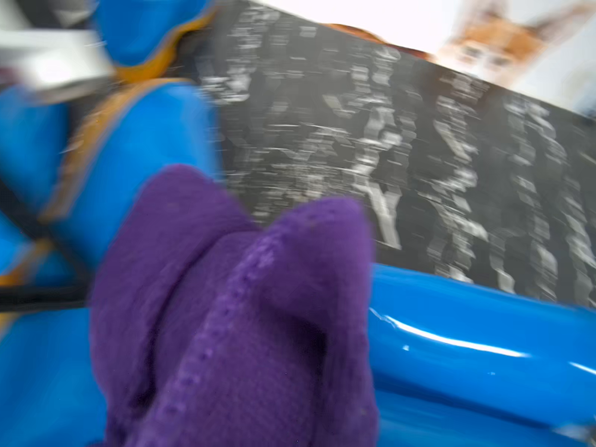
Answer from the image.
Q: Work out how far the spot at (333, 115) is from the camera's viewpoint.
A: about 35.8 centimeters
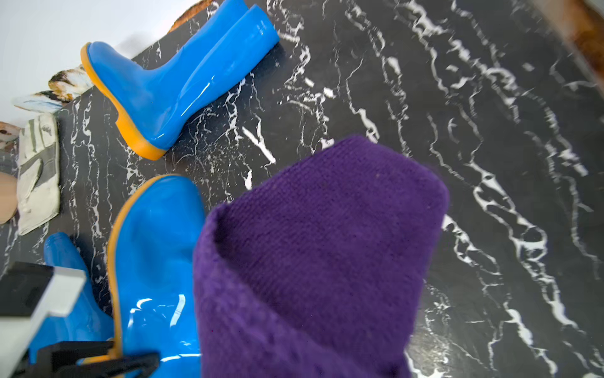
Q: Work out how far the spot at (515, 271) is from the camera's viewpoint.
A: about 20.3 centimeters
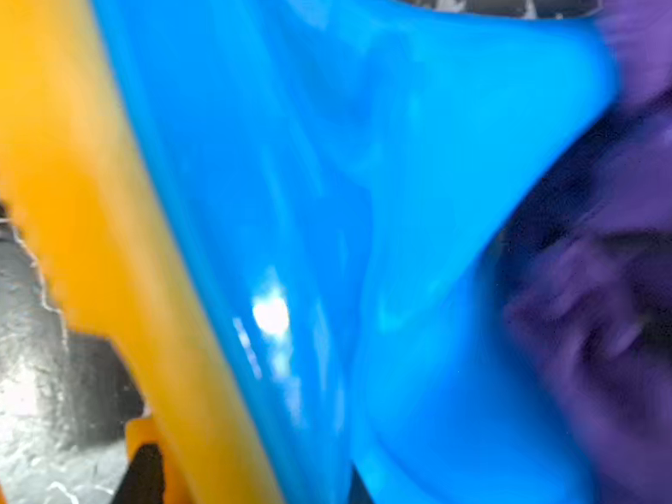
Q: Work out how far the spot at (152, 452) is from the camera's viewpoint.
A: about 8.4 centimeters
